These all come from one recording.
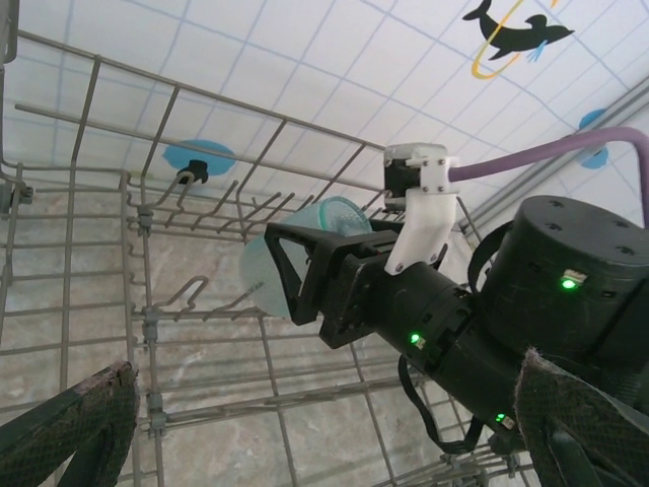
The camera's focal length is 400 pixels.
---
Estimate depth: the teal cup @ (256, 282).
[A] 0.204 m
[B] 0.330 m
[B]
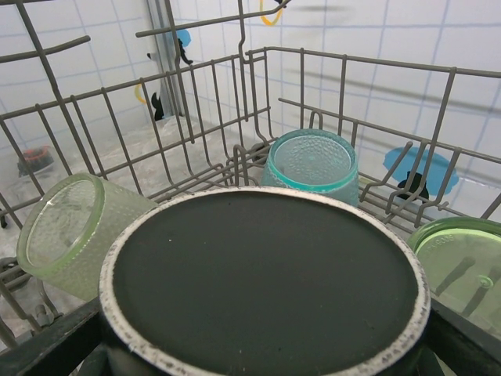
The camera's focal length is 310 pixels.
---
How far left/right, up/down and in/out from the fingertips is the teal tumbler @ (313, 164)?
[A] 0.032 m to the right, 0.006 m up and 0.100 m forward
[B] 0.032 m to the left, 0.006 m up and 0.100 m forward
[A]
